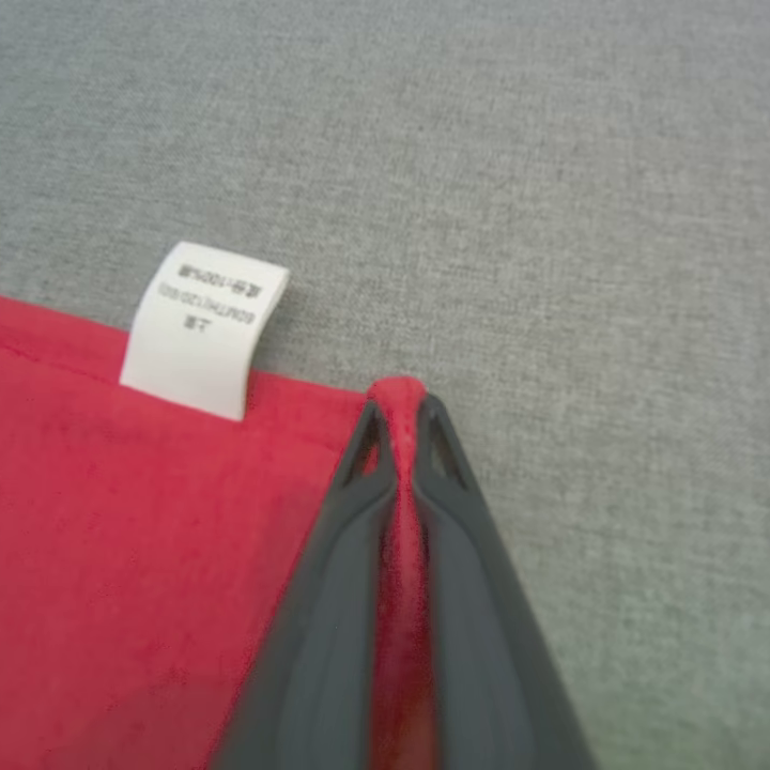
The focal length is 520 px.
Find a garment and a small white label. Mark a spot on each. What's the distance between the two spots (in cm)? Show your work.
Garment: pixel (14, 530), depth ≈ 8.9 cm
Small white label: pixel (214, 292), depth ≈ 9.5 cm
Difference in the image plane ≈ 5.4 cm
Depth difference = 9.5 - 8.9 = 0.6 cm
Straight-line distance = √(difference in the image plane² + depth difference²) = √(5.4² + 0.6²) = 5.4 cm
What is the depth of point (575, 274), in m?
0.113
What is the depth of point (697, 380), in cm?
10.4
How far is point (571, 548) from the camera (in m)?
0.092
